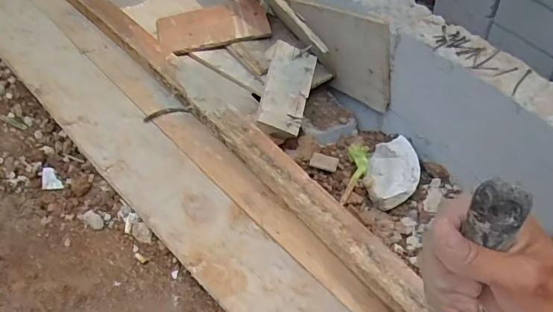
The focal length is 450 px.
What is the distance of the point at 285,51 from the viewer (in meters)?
0.924

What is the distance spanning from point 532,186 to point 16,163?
91.5 cm

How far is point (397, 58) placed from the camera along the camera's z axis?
0.938 metres

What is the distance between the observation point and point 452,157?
90.8cm

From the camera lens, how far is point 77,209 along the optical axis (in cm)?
78.9

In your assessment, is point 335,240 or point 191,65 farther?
point 191,65

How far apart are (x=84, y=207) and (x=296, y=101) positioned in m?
0.448

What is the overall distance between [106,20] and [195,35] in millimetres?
203

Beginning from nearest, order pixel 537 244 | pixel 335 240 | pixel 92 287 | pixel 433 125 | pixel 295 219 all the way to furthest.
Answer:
pixel 537 244 < pixel 92 287 < pixel 335 240 < pixel 295 219 < pixel 433 125

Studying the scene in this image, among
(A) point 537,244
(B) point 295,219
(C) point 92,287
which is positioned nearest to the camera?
(A) point 537,244

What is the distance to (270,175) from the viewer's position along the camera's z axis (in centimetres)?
82.5

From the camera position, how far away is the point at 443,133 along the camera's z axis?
35.74 inches

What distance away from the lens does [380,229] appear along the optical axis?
0.850 meters

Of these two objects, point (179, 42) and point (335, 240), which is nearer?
point (335, 240)

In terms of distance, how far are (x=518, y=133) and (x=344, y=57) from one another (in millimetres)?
424

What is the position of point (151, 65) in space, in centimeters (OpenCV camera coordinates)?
(-26.9, -19.5, 97.3)

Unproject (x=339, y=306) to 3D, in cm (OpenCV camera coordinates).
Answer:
(10.0, 23.8, 71.6)

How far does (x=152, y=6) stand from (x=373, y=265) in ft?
2.803

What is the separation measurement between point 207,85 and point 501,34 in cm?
80.2

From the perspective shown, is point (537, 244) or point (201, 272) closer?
point (537, 244)

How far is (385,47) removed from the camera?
93.6 cm

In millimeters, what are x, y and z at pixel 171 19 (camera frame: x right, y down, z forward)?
(-255, -332, 1102)

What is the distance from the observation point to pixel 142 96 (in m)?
0.978
